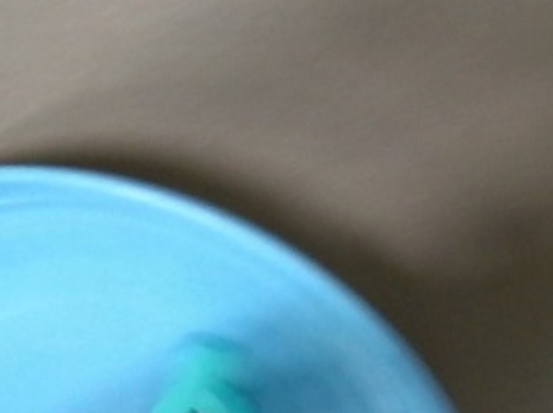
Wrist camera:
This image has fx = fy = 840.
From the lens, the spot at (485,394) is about 0.192 m away.
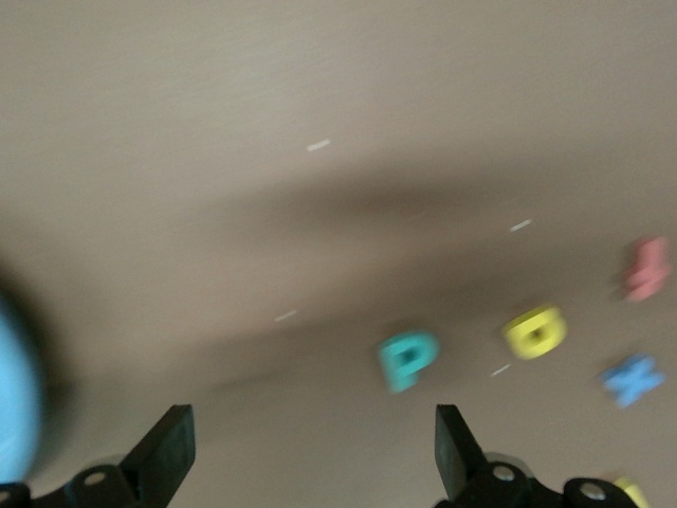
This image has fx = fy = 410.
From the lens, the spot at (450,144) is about 0.203 m away.
